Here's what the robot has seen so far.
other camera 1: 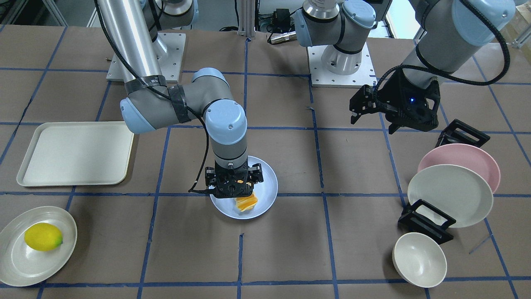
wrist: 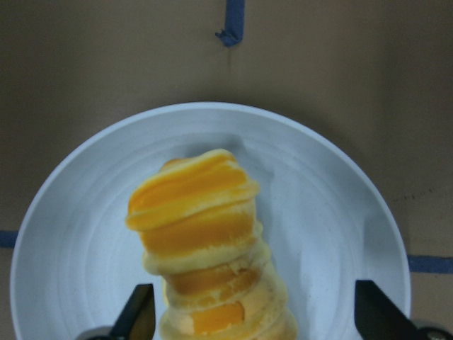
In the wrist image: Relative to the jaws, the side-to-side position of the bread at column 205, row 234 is 0.021 meters left.
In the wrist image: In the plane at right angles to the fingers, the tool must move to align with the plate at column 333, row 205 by 0.045 meters right and 0.036 meters up.
